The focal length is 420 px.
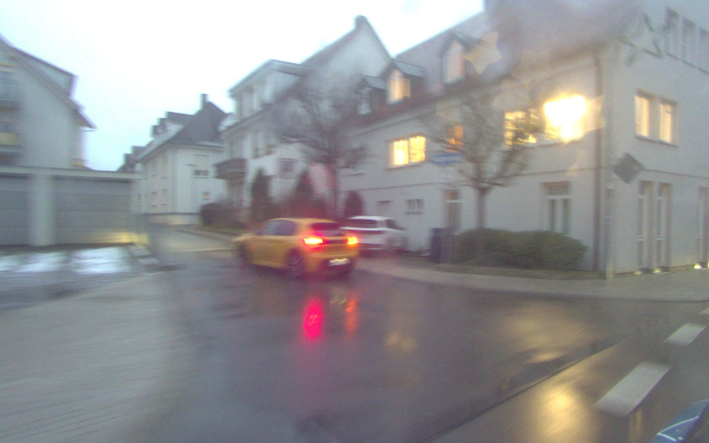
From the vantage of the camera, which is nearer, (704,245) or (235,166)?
(704,245)

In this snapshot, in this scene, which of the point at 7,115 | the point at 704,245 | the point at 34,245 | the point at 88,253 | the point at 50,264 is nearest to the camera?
the point at 50,264

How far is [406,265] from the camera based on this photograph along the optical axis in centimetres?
1268

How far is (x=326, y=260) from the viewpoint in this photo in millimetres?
9729

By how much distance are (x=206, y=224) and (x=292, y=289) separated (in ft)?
76.8

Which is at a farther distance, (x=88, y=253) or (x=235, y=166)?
(x=235, y=166)

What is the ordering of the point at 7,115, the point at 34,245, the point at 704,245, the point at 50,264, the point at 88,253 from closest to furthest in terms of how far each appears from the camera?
the point at 50,264
the point at 88,253
the point at 34,245
the point at 704,245
the point at 7,115

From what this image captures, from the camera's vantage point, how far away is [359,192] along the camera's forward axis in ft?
76.4

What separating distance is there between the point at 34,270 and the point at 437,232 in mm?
12119

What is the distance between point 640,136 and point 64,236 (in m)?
18.6

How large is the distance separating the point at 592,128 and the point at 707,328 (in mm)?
9204

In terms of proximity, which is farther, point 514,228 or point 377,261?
point 514,228

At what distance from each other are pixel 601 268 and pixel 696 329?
5568 mm

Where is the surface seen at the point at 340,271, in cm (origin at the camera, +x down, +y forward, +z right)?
(113, 996, -35)

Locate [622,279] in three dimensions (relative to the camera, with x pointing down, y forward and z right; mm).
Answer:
(1574, 12209, 7470)

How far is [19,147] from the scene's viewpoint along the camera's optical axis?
24638 mm

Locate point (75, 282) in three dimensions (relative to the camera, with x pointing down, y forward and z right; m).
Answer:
(1.22, 8.42, -5.78)

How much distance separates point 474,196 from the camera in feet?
54.9

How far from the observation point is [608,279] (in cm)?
1167

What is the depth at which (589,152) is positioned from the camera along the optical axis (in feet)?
42.8

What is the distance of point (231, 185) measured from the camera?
3068 cm

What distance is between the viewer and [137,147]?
56.2 metres

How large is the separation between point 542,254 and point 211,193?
109 ft
